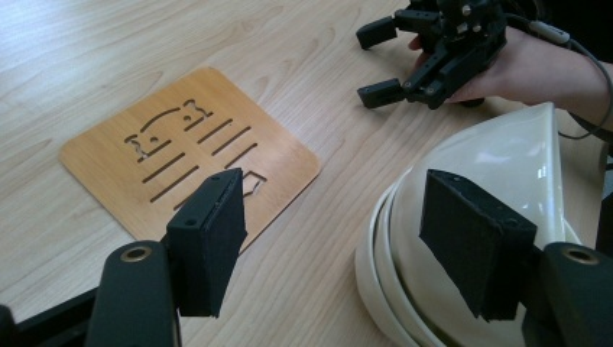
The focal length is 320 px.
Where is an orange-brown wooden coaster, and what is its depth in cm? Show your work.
Position in the image: (197, 132)
Endpoints: (125, 226), (251, 100)
Apparent size = √((251 − 125)² + (226 − 100)²) = 178 px
True size ≈ 13.9 cm
Depth = focal length × true size / apparent size = 320 × 13.9 / 178 = 25.0 cm
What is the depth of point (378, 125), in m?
0.306
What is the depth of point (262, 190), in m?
0.238
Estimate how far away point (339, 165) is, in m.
0.272
